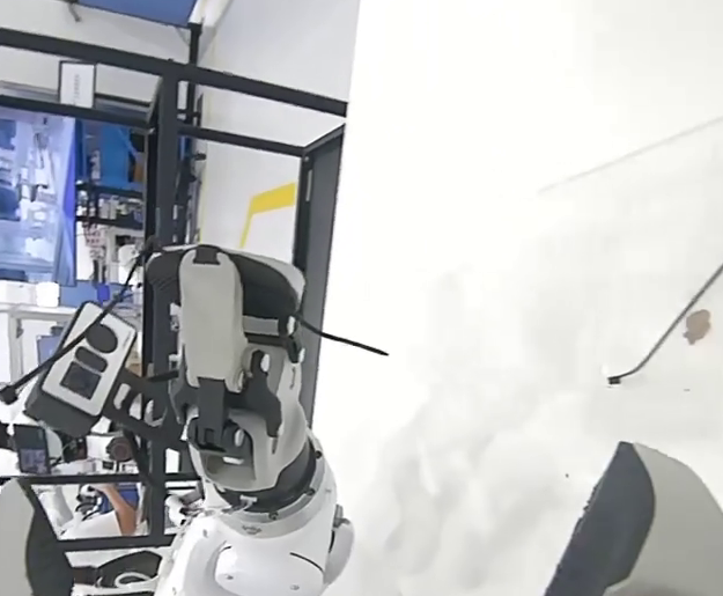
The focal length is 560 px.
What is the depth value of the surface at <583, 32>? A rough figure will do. 0.32 m
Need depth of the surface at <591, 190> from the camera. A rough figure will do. 0.30 m
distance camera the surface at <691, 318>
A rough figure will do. 0.24 m
